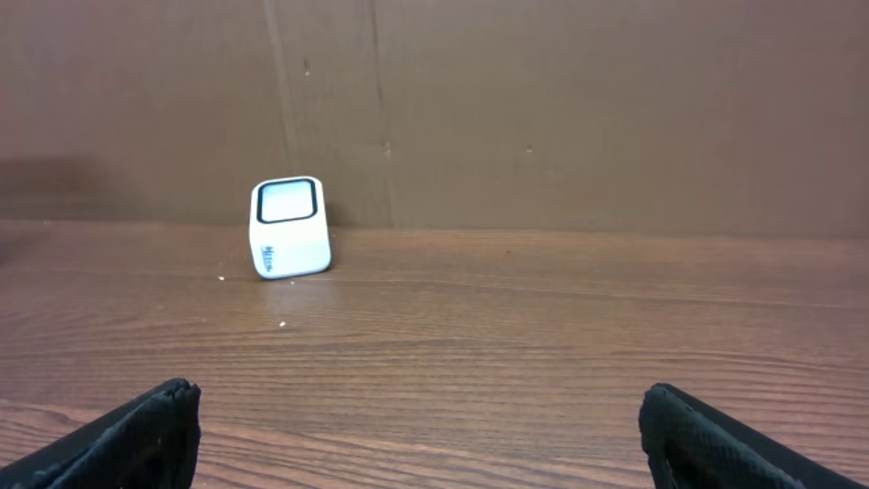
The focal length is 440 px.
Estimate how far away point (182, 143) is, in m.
0.663
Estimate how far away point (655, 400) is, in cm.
8.9
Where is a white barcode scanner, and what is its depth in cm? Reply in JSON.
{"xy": [291, 251], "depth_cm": 51.4}
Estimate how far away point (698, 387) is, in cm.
34.0
